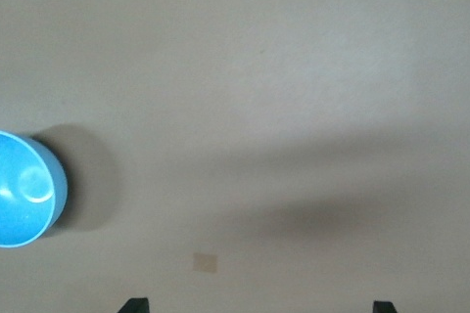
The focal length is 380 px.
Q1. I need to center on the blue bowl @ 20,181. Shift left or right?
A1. Pretty sure it's left.

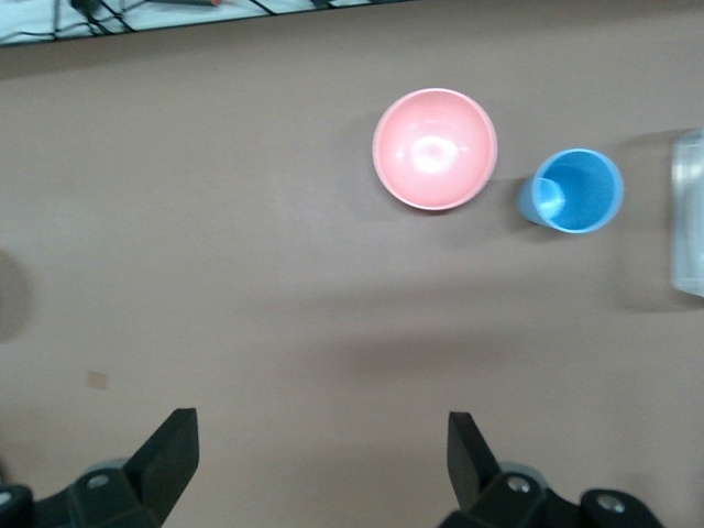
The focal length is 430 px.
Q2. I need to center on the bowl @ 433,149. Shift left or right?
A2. Pretty sure it's right.

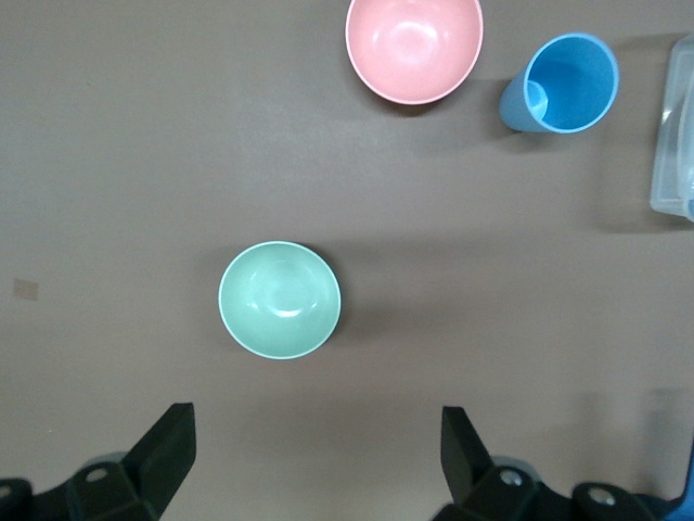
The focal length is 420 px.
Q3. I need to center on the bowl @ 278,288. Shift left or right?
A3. Pretty sure it's left.

